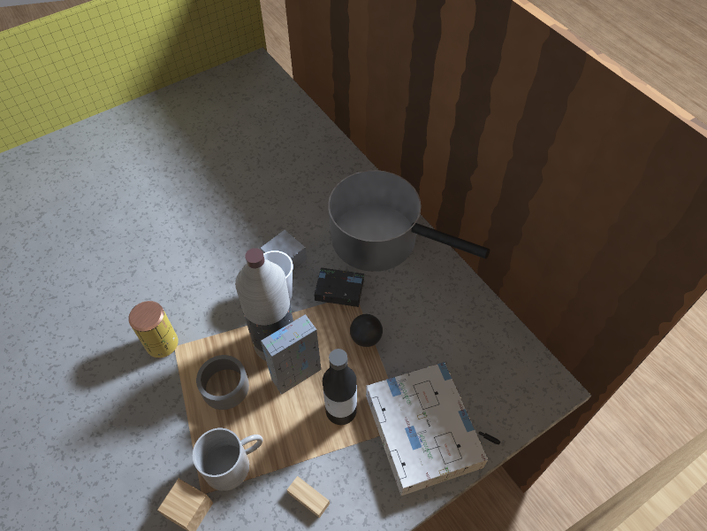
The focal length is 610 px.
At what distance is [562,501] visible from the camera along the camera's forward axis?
1.979m

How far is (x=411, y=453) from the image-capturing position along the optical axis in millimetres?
1074

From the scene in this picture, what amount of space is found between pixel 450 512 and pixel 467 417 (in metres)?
1.000

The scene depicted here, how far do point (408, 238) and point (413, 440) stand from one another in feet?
1.401

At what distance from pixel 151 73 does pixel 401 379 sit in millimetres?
1094

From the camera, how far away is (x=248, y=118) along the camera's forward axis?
1634 millimetres

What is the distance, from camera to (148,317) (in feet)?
3.776

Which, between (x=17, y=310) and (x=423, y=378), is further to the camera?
(x=17, y=310)

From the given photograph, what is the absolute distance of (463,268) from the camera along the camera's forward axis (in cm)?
135.9

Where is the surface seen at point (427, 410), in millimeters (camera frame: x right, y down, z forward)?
(135, 265, 1119)

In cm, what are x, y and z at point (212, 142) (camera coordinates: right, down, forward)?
(-36.6, -31.7, 158.2)

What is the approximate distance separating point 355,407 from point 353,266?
0.345m

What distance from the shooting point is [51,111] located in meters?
1.566

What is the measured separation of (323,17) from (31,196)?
86.3cm

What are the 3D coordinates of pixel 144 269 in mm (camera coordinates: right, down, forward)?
(-466, 9, 1361)

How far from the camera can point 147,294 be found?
4.346ft

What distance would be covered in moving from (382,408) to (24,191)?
1.034m

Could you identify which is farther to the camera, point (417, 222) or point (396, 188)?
point (396, 188)

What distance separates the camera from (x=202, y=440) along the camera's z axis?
3.489 ft

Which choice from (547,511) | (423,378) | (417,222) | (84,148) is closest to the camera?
(423,378)

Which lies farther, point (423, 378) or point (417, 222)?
point (417, 222)

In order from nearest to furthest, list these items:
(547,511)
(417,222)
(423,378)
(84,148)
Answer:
1. (423,378)
2. (417,222)
3. (84,148)
4. (547,511)

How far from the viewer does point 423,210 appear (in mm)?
1642
